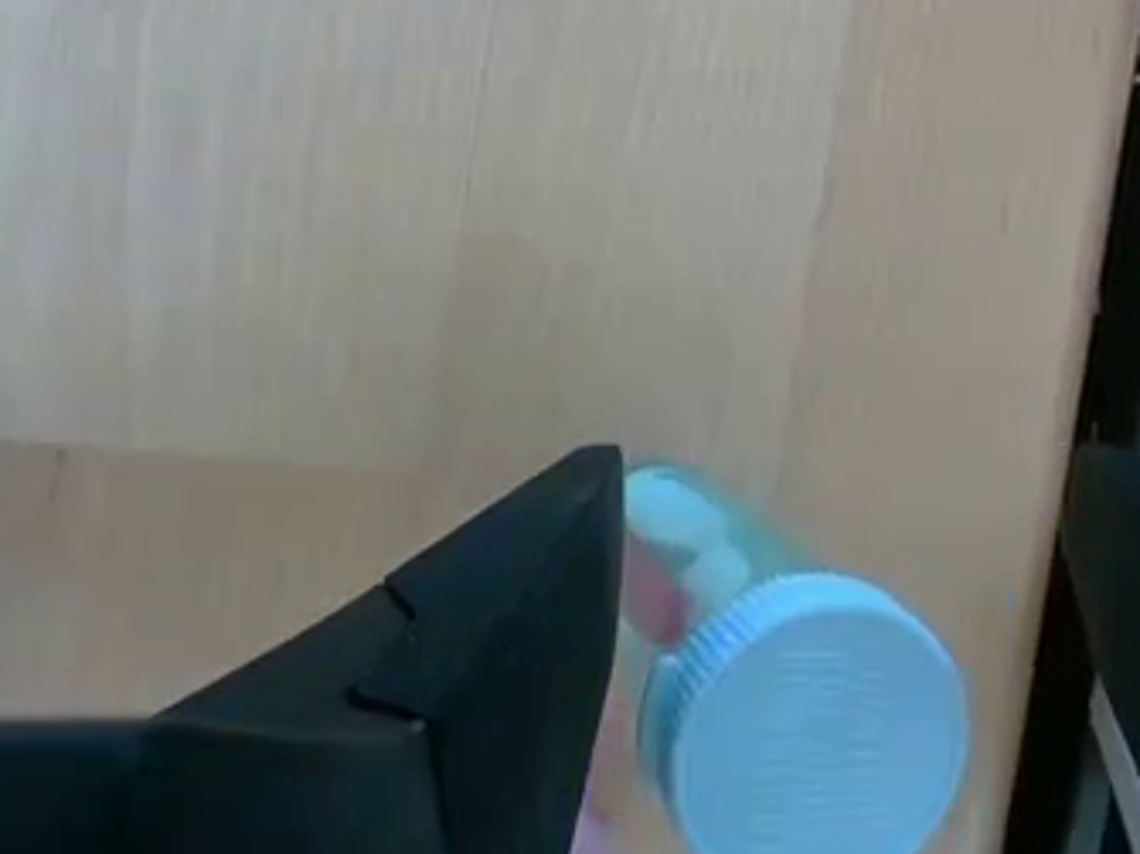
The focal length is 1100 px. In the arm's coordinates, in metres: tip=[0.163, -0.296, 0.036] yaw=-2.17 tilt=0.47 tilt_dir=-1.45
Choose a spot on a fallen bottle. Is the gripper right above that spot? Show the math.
Fallen bottle: pixel (791, 685)
Spot straight below the gripper: (698, 435)
Gap right in the picture ≈ -0.013 m, ignoring height (the point only appears right of the landing spot because of the viewpoint)
Gap up in the picture ≈ -0.010 m
Picture right, in the arm's axes = (cos(yaw), sin(yaw)) = (cos(-2.17), sin(-2.17)) = (-0.564, -0.826)
Picture up, in the arm's axes = (-sin(yaw), cos(yaw)) = (0.826, -0.564)
Move = gap right · picture right + gap up · picture up = -0.013 · (-0.564, -0.826) + (-0.010) · (0.826, -0.564) = (-0.001, 0.016) m
New position = tip + move = (0.163, -0.296) + (-0.001, 0.016) = (0.162, -0.280) m
Distance to move = √((-0.001)² + 0.016²) = 0.016 m
Lined up (within 0.02 m)? 0.016 < 0.02, so yes
